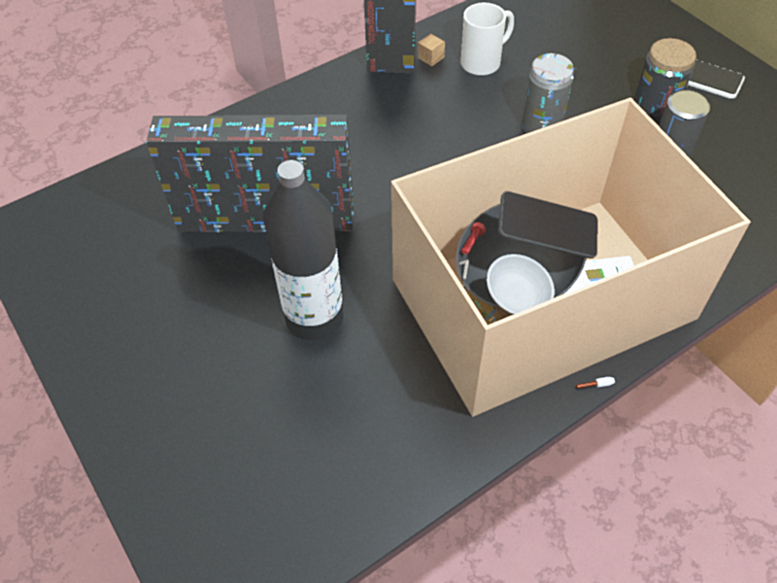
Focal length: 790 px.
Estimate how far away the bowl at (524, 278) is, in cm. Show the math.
True size ≈ 8.1 cm
Edge pixels: (490, 293), (545, 270)
Size in pixels = sqrt((545 - 490)^2 + (293 - 270)^2) = 60 px
Depth = focal length * true size / size in pixels = 790 * 8.1 / 60 = 106.7 cm
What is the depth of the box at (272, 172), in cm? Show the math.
True size ≈ 28.9 cm
Edge pixels: (158, 174), (351, 172)
Size in pixels = sqrt((351 - 158)^2 + (174 - 172)^2) = 193 px
Depth = focal length * true size / size in pixels = 790 * 28.9 / 193 = 118.3 cm
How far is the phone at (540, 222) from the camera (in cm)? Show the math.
True size ≈ 14.1 cm
Edge pixels: (499, 212), (597, 237)
Size in pixels = sqrt((597 - 499)^2 + (237 - 212)^2) = 101 px
Depth = focal length * true size / size in pixels = 790 * 14.1 / 101 = 110.3 cm
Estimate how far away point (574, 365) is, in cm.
111.4
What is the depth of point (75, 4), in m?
3.071
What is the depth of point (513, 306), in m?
1.037
